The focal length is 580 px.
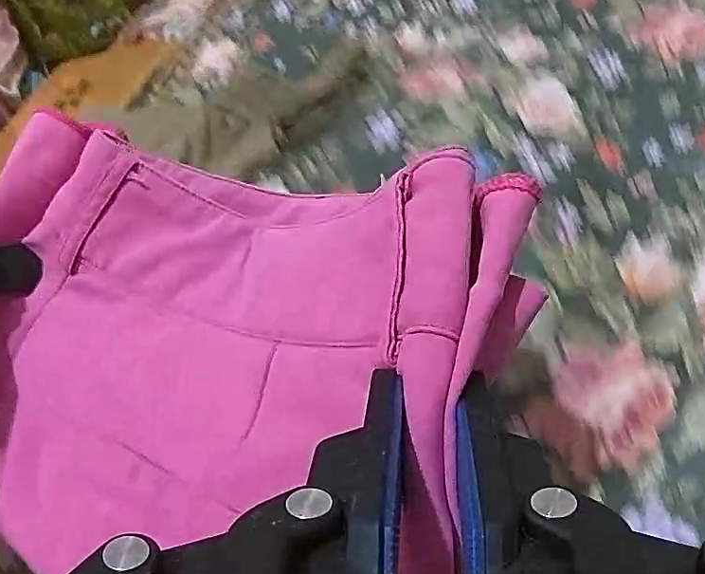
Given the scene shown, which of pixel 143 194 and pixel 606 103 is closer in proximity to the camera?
pixel 143 194

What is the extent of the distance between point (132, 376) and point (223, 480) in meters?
0.06

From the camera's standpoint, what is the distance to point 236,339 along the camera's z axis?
17.3cm

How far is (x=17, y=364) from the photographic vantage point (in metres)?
0.20

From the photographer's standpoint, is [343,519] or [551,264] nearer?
[343,519]

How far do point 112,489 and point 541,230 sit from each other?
21.0 cm

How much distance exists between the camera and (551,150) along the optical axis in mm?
290

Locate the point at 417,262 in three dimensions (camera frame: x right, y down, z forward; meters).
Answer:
(0.016, -0.006, 0.143)

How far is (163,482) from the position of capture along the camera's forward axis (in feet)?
0.50

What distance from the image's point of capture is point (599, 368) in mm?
226

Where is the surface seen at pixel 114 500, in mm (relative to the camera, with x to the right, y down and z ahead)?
(-70, 62, 153)

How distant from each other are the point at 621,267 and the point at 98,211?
228mm

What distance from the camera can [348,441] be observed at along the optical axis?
100mm

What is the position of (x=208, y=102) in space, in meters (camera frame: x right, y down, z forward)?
(-0.136, -0.167, 0.513)

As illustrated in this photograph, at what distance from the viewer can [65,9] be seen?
54.88 inches

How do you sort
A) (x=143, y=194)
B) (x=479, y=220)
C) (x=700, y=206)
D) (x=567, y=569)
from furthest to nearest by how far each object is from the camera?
(x=700, y=206)
(x=143, y=194)
(x=479, y=220)
(x=567, y=569)

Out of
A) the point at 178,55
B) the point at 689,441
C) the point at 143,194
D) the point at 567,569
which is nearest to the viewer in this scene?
the point at 567,569

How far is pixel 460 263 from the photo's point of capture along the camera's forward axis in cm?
13.8

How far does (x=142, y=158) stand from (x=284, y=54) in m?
0.37

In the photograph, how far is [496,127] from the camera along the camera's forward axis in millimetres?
301

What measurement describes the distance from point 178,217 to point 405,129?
149 millimetres

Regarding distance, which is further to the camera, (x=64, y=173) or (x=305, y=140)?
(x=305, y=140)

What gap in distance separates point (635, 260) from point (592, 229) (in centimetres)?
2.7
